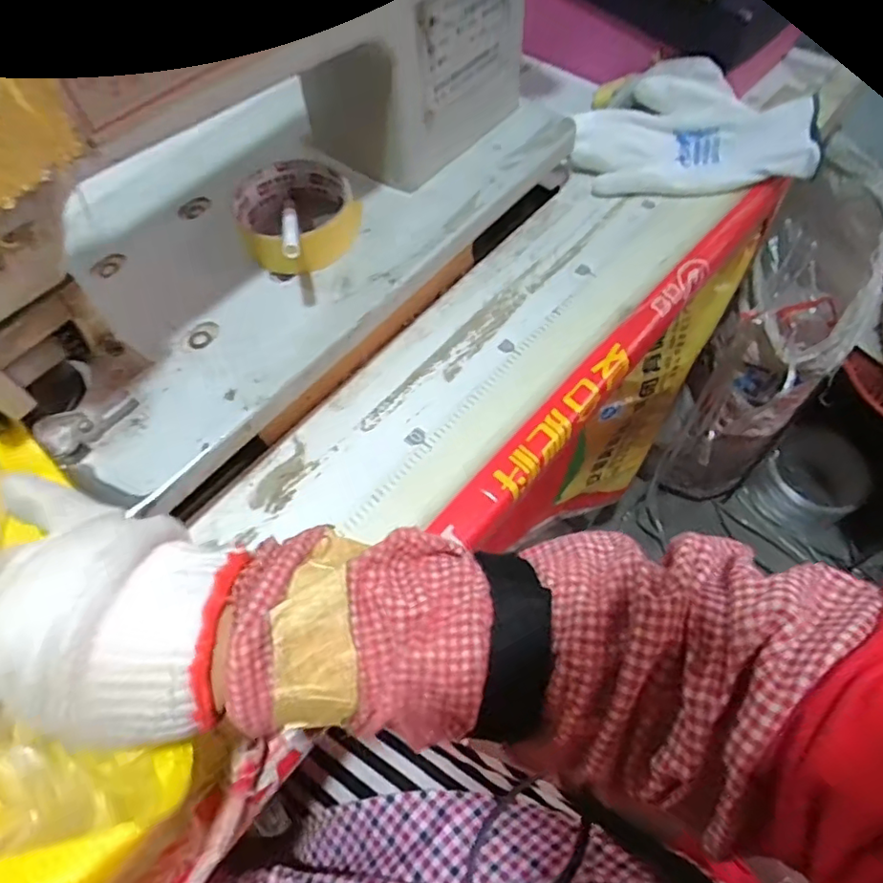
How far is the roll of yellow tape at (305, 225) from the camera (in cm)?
40.7
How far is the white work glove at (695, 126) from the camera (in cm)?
51.4
